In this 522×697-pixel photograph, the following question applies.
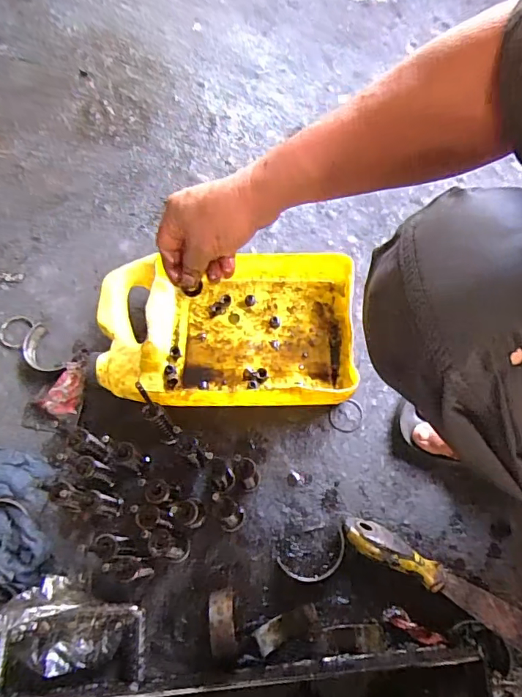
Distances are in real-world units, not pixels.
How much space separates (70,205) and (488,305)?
634 mm

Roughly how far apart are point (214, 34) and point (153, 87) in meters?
0.148

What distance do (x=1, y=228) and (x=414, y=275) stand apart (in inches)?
24.73

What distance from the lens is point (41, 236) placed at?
665 mm

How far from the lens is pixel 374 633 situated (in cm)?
44.2

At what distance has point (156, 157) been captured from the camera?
2.340 ft

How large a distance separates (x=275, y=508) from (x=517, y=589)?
0.263m

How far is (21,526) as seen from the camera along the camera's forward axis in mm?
483

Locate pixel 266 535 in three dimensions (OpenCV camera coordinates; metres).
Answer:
(0.007, 0.200, 0.496)

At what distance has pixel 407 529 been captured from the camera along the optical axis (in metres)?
0.487

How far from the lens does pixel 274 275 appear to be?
606 millimetres

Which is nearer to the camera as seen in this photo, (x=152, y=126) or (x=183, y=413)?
(x=183, y=413)

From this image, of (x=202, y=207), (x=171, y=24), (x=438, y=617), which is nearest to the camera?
(x=202, y=207)

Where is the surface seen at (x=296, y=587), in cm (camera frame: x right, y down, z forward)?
(3.6, 24.5, 47.0)

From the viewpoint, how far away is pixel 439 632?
0.439 meters

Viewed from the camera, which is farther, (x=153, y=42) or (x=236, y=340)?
(x=153, y=42)

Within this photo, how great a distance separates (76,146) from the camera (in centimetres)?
72.8

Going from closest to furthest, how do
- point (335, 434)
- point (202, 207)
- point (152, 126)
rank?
point (202, 207), point (335, 434), point (152, 126)

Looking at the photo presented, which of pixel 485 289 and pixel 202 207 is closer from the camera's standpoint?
pixel 485 289

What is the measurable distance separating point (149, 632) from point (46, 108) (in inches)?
28.86

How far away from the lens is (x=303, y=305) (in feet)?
1.968

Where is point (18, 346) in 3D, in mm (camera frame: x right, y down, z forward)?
(-292, -1, 597)

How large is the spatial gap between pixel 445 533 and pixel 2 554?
45.6 cm
